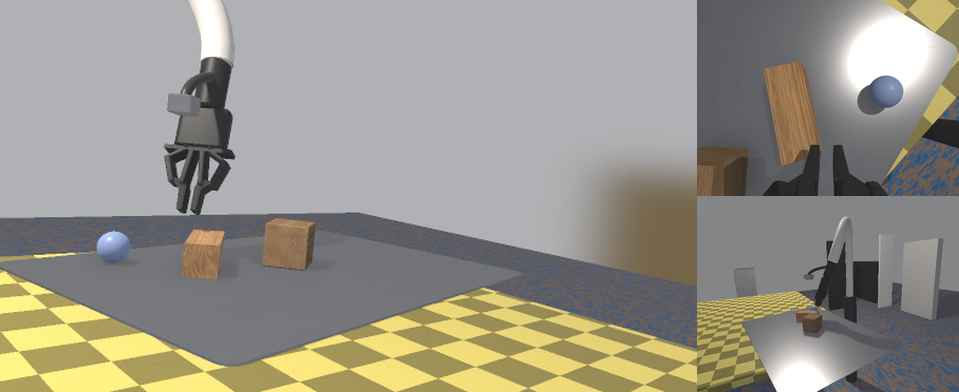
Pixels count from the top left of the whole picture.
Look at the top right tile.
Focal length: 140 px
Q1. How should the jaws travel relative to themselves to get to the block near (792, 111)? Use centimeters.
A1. left: 3.6 / up: 2.5 / forward: 3.7

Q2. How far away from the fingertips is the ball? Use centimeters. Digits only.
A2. 9.2

